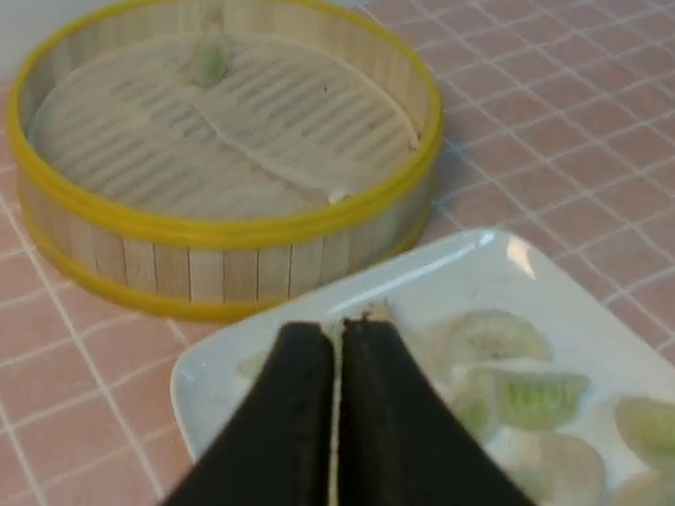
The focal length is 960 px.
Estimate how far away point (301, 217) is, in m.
0.50
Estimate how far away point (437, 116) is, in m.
0.58
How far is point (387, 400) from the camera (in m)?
0.09
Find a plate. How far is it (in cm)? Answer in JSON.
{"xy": [478, 270], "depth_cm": 55.5}
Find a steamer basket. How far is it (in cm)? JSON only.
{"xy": [350, 117], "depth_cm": 63.2}
